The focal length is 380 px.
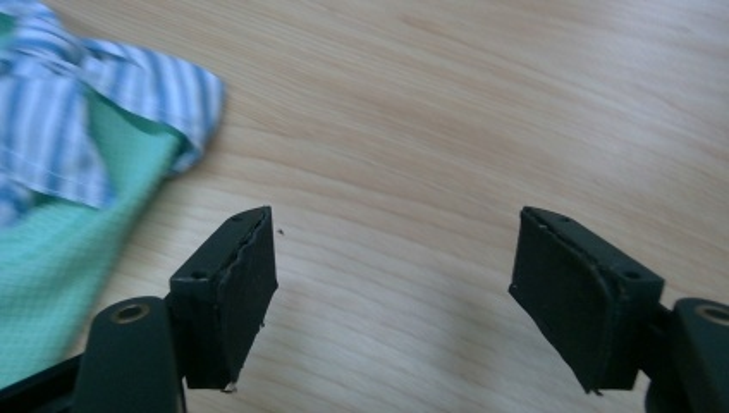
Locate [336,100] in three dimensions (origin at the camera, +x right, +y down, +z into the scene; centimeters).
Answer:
(-1.2, -4.5, 15.8)

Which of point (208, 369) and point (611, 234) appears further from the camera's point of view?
point (611, 234)

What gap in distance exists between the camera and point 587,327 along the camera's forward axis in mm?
71

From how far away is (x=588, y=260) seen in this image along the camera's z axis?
7.1 centimetres

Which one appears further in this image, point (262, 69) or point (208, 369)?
point (262, 69)

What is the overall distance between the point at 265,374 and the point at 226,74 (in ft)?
0.407

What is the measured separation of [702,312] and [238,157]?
0.446ft

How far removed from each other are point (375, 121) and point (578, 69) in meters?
0.102

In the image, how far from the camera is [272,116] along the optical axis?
152 millimetres

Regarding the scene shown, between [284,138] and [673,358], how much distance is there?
130 millimetres

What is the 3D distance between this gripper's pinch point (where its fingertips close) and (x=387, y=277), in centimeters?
1.9

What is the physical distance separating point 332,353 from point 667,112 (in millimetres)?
174

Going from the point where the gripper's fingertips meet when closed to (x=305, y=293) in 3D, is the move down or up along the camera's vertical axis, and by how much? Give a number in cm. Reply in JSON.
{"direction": "down", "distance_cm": 2.1}

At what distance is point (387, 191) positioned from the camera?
13.7 centimetres

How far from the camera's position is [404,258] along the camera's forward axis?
124mm

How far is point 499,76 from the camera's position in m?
0.170

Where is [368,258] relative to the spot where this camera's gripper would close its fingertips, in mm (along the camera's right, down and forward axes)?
(-7, 11, 12)

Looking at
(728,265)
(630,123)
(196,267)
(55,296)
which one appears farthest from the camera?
(630,123)

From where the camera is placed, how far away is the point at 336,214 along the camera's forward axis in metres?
0.132

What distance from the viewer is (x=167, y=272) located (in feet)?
0.390

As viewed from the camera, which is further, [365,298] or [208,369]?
[365,298]

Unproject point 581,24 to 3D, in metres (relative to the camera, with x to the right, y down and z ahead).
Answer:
(0.112, -0.093, 0.191)

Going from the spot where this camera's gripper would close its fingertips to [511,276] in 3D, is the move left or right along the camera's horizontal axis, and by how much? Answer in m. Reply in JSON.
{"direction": "right", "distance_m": 0.040}

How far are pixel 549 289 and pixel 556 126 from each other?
99 mm

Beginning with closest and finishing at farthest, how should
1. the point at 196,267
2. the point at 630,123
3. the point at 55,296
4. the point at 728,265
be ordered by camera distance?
the point at 196,267
the point at 55,296
the point at 728,265
the point at 630,123

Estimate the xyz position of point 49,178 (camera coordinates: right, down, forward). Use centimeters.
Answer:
(-10.2, -0.9, 12.1)

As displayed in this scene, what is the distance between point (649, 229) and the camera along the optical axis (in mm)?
134
